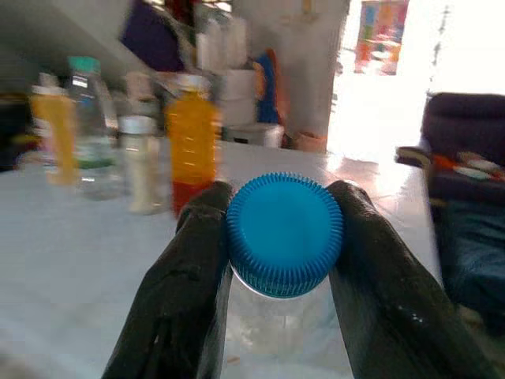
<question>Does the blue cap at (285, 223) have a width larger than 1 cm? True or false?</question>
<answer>True</answer>
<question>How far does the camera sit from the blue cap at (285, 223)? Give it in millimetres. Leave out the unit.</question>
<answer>77</answer>
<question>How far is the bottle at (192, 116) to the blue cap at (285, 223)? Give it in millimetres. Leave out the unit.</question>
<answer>330</answer>
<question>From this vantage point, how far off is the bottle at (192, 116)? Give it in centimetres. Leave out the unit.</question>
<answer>38.4</answer>
